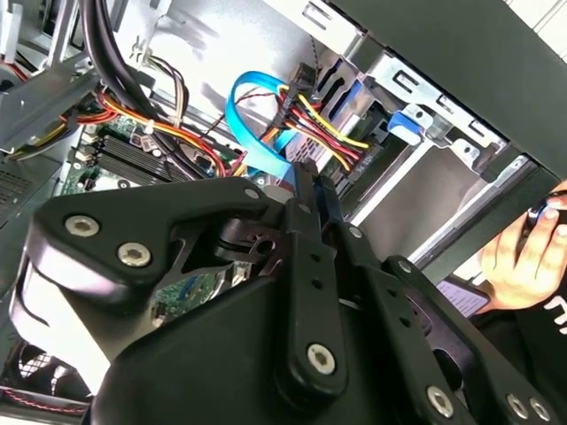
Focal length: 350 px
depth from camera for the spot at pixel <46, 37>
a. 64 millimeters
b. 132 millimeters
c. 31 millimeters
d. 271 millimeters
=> d. 271 millimeters
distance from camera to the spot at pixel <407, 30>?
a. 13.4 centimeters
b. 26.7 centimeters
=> a. 13.4 centimeters
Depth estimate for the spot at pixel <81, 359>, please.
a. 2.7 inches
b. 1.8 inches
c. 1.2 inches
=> a. 2.7 inches
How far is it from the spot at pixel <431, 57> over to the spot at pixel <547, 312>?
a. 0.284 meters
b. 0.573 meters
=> b. 0.573 meters
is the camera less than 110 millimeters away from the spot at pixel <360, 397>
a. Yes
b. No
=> a. Yes
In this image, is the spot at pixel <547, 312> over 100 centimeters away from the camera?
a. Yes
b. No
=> b. No
